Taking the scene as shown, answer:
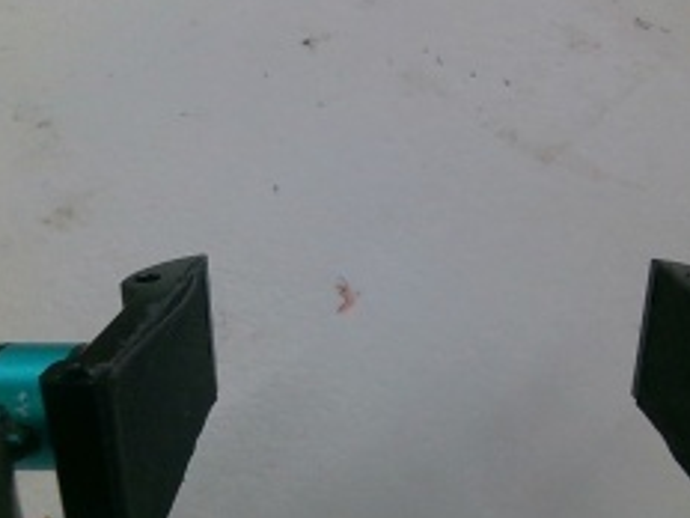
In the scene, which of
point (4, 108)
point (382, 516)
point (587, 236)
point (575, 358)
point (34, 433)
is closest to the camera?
point (34, 433)

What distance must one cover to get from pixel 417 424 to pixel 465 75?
152mm

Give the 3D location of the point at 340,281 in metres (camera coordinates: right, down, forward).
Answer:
(-0.001, 0.007, 0.205)

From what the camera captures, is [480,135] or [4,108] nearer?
[480,135]

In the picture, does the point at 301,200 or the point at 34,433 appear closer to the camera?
the point at 34,433

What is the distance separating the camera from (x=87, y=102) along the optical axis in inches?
10.65

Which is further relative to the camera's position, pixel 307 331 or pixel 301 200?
pixel 301 200

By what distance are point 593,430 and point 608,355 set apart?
24mm

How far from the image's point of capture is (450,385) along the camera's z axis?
18.0cm

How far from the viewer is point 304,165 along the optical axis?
23.8cm

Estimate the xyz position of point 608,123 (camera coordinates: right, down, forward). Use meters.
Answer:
(0.099, -0.051, 0.240)

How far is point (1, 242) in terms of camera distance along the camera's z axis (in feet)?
0.739

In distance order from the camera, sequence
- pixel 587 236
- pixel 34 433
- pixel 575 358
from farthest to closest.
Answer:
pixel 587 236 → pixel 575 358 → pixel 34 433

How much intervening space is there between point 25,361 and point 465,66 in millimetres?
228

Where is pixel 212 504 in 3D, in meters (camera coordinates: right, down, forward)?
(-0.034, 0.063, 0.164)

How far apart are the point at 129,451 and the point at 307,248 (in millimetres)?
144

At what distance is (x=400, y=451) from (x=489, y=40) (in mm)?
187

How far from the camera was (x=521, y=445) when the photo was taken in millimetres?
167

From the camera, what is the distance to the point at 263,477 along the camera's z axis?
16.8cm

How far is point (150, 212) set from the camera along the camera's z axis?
22.9cm

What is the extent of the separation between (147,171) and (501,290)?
0.445 ft

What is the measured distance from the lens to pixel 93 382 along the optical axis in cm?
6.9

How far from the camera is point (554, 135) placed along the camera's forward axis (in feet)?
0.783
